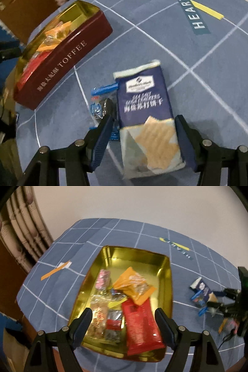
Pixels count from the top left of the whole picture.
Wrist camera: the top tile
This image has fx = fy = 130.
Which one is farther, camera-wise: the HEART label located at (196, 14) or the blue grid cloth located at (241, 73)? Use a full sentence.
Of the HEART label located at (196, 14) and the blue grid cloth located at (241, 73), the more distant from the viewpoint is the HEART label.
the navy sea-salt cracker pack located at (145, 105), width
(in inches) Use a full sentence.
From the image, the width of the navy sea-salt cracker pack located at (145, 105) is estimated at 1.8in.
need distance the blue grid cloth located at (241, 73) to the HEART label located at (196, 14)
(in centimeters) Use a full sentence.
A string stretched from the blue grid cloth located at (241, 73) to the HEART label located at (196, 14) would measure 12.9cm.
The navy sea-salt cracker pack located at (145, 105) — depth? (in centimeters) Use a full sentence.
The navy sea-salt cracker pack located at (145, 105) sits 11.3cm from the camera.
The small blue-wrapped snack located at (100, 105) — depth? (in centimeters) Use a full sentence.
In this image, the depth of the small blue-wrapped snack located at (100, 105) is roughly 13.5cm.
